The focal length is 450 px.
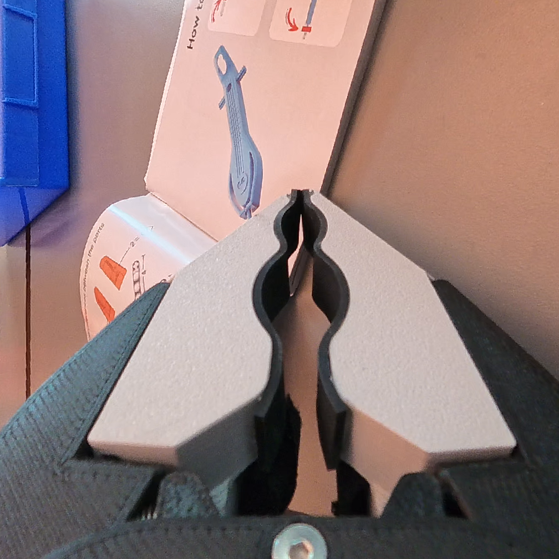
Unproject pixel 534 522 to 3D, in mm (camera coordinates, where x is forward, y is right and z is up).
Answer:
(57, 32, -30)

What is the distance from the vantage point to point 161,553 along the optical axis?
0.053 meters

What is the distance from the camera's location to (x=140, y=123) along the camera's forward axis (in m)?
0.266

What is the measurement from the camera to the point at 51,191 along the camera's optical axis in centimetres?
35.9

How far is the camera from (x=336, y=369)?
7.7 centimetres

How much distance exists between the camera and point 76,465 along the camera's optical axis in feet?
0.216

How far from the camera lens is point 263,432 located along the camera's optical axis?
0.075 m

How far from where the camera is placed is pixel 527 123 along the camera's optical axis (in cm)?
10.0

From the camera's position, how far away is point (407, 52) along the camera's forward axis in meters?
0.124

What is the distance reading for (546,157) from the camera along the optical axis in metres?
0.097
